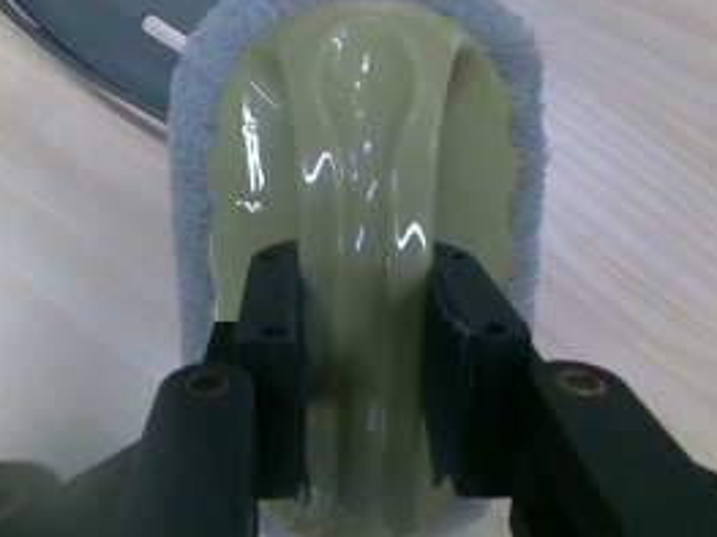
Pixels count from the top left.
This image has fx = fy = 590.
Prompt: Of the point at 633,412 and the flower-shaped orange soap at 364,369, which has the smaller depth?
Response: not found

Prompt: I want to know how far the scrubber at 355,159 is from the camera. Measure in inches.
Response: 3.5 in

